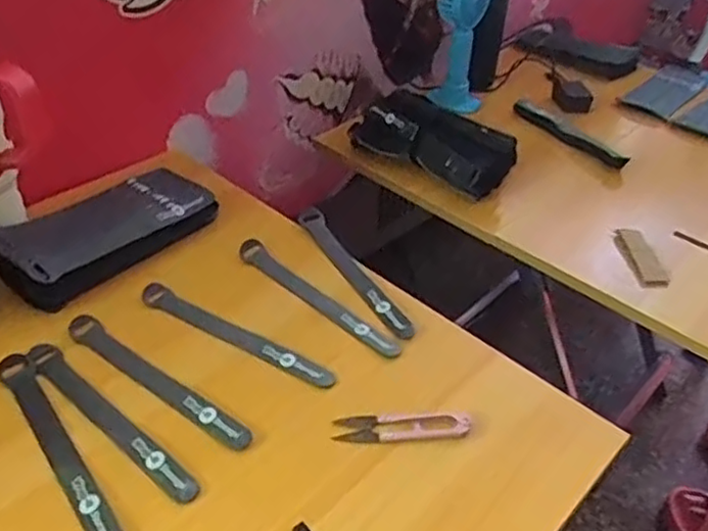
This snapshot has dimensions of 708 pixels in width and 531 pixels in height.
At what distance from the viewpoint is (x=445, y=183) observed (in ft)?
2.78

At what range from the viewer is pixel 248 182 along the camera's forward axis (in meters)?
0.95

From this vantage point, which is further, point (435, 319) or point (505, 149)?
point (505, 149)

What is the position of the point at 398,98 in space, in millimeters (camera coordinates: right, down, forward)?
(61, -226, 907)

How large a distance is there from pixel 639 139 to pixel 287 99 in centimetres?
57.5

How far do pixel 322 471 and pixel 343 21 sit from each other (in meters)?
0.63

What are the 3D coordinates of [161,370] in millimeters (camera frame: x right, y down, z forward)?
(-155, 84, 554)

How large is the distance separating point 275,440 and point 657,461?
944 mm

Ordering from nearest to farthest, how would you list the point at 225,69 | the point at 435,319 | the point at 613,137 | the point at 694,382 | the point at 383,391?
the point at 383,391, the point at 435,319, the point at 225,69, the point at 613,137, the point at 694,382

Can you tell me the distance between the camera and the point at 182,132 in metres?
0.81

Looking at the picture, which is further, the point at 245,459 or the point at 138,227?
the point at 138,227

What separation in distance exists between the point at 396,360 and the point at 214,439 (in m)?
0.16

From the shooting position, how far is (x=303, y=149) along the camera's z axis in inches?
38.84

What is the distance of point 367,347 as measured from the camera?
1.917 ft

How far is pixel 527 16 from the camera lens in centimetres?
124.0

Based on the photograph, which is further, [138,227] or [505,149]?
[505,149]

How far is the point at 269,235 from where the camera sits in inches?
26.84

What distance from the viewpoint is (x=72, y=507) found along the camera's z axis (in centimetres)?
46.2

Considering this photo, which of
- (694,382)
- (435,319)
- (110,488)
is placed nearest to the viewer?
(110,488)

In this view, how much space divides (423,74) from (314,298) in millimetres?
605

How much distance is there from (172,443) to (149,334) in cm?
11.6

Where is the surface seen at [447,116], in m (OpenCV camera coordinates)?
(0.127, -0.201, 0.910)

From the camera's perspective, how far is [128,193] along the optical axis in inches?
27.23
